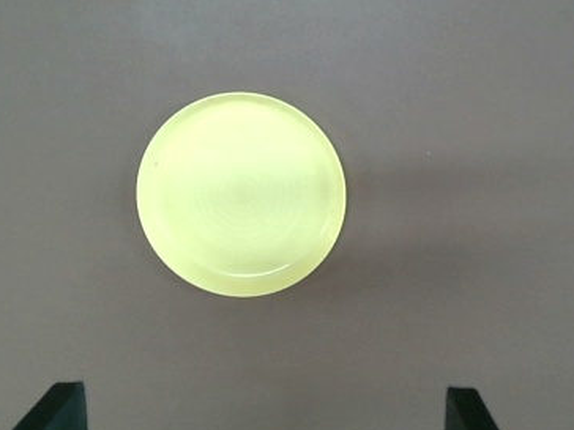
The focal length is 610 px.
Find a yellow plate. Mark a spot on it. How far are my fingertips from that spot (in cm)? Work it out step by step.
Where the fingertips would meet: at (271, 399), depth ≈ 16.4 cm
Yellow plate: at (238, 183), depth ≈ 55.4 cm
Forward = object depth − fingertip depth = 55.4 − 16.4 = 39.0 cm
Right of the fingertips ≈ -5.5 cm
Down from the fingertips ≈ -5.4 cm
Total distance = √(forward² + right² + down²) = √(39.0² + (-5.5)² + (-5.4)²) = 39.8 cm
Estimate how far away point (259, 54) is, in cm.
53.8
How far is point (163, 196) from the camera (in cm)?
55.4
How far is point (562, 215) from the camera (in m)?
0.563
